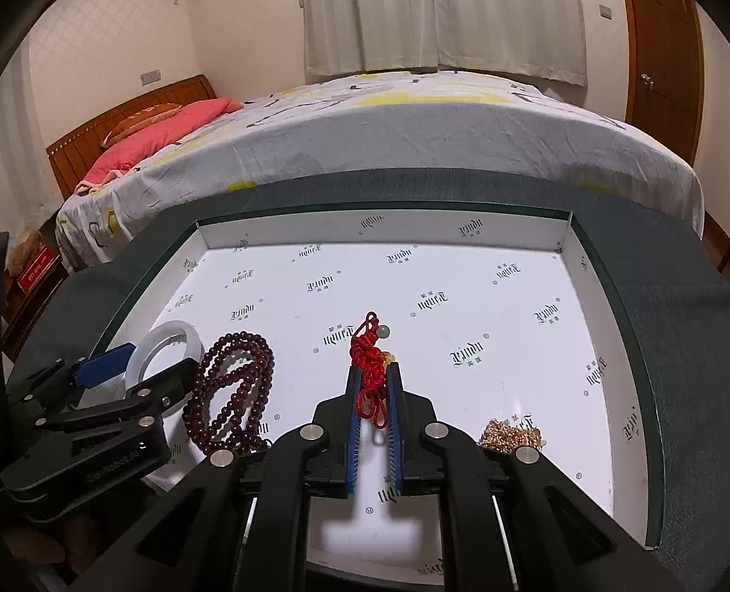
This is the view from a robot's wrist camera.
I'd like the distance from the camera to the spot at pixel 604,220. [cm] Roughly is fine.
23 cm
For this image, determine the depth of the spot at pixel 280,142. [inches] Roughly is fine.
16 in
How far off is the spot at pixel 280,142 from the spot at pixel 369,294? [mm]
358 mm
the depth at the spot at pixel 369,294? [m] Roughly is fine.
0.19 m
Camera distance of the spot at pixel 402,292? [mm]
183 mm
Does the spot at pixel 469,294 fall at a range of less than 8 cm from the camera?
no
